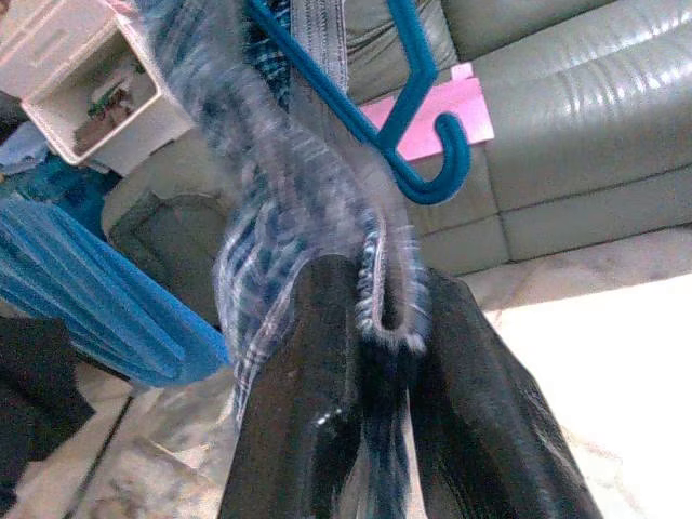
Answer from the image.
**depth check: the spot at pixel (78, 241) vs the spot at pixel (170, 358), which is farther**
spot at pixel (170, 358)

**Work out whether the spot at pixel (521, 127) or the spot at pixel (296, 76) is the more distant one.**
spot at pixel (521, 127)

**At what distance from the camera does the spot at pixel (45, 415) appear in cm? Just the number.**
74.1

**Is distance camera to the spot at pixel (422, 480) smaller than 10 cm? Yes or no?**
yes

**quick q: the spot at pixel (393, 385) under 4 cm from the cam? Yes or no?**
no

